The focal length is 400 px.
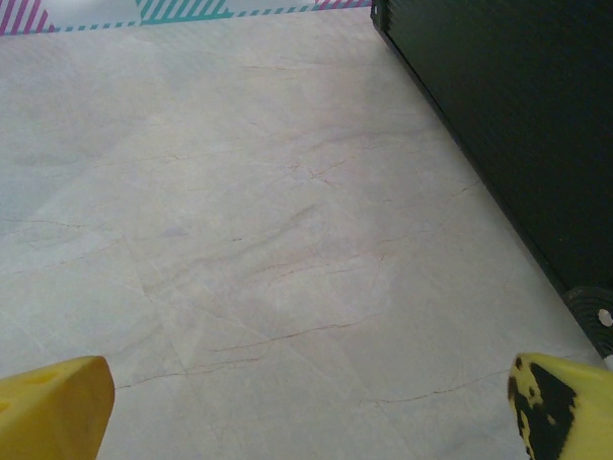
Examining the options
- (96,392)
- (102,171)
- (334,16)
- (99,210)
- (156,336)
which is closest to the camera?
(96,392)

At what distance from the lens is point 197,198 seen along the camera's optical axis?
0.222 metres

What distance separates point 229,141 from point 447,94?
0.133 meters

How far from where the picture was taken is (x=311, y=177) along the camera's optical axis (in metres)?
0.228

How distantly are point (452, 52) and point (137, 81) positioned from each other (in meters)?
0.230

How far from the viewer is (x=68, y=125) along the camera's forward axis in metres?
0.272

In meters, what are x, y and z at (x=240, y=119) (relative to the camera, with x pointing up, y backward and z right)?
(0.075, -0.267, -0.044)

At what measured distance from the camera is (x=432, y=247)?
19.4 centimetres

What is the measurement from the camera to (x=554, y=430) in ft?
0.258

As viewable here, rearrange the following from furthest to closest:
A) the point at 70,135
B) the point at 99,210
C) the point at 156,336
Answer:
1. the point at 70,135
2. the point at 99,210
3. the point at 156,336

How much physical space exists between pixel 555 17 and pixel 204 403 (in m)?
0.189

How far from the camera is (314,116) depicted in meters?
0.266

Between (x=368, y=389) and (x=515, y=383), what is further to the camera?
(x=368, y=389)

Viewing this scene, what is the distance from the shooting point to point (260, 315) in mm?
175

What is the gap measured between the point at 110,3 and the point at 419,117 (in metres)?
0.321

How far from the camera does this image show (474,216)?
20.5 centimetres

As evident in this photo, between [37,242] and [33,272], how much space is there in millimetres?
19

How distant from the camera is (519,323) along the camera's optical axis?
16.8 centimetres

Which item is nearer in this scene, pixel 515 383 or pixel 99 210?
pixel 515 383

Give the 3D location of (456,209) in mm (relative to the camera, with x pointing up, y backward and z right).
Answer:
(11, -209, 79)

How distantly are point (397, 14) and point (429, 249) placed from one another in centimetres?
17.1

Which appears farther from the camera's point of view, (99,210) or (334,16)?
(334,16)

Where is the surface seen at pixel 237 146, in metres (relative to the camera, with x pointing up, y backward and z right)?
(0.052, -0.249, -0.043)
